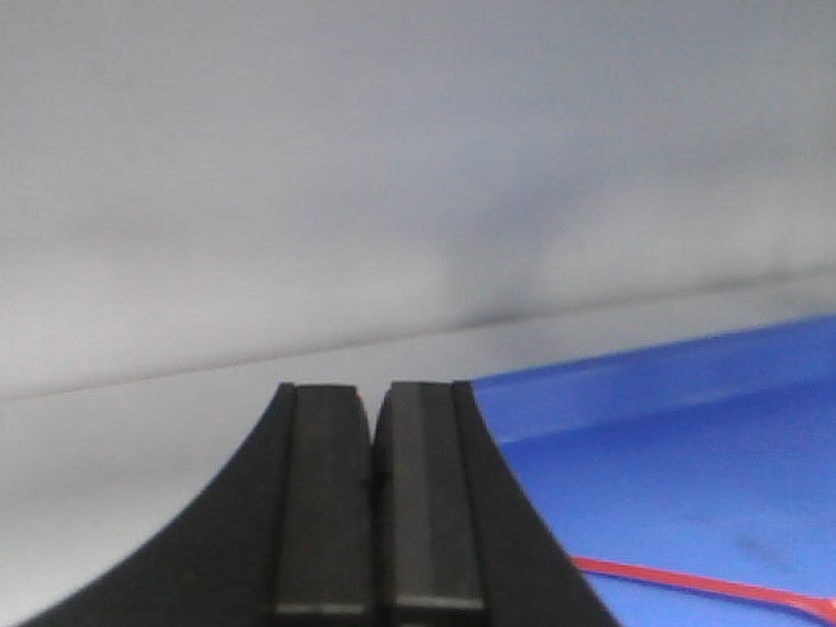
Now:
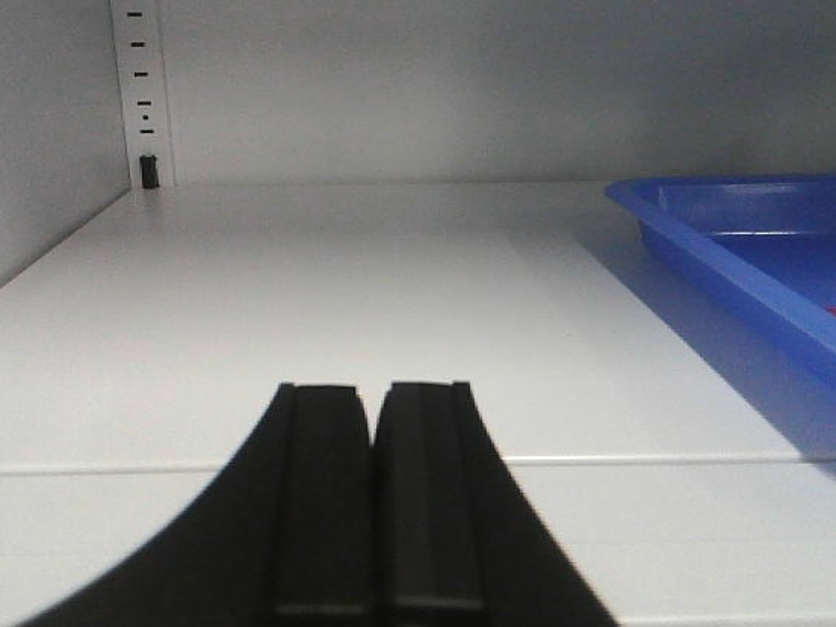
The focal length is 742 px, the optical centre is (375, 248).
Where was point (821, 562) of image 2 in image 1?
out of view
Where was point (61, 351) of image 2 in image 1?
out of view
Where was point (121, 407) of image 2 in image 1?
out of view
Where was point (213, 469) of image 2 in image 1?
out of view
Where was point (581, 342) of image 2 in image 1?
out of view
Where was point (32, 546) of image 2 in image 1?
out of view
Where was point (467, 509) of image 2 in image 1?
on the gripper
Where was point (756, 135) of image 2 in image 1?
[538, 274]
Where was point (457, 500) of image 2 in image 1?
on the gripper
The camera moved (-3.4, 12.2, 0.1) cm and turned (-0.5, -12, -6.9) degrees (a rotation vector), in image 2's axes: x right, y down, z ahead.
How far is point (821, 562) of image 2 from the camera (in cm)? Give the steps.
In image 1: out of view, so can't triangulate
Estimated depth ≈ 17.0 cm
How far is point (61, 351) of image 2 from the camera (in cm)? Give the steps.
In image 1: out of view, so can't triangulate
Estimated depth ≈ 28.2 cm
